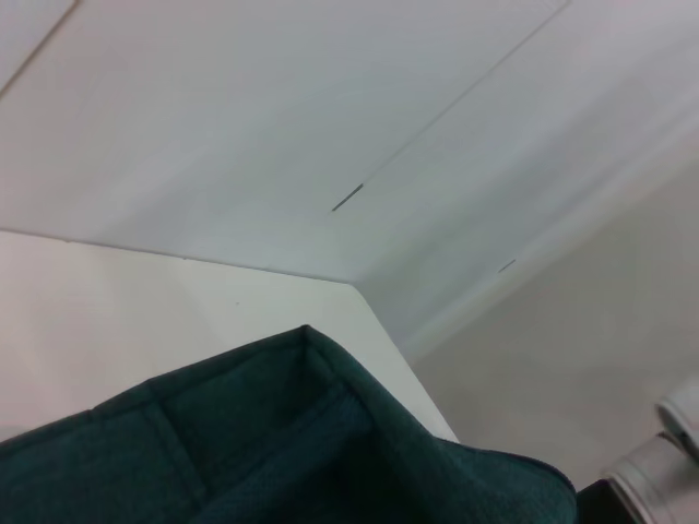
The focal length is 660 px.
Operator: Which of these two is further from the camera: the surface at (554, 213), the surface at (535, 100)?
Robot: the surface at (554, 213)
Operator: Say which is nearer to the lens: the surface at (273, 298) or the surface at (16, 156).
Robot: the surface at (16, 156)
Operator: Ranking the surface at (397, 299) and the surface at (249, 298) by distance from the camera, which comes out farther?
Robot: the surface at (397, 299)
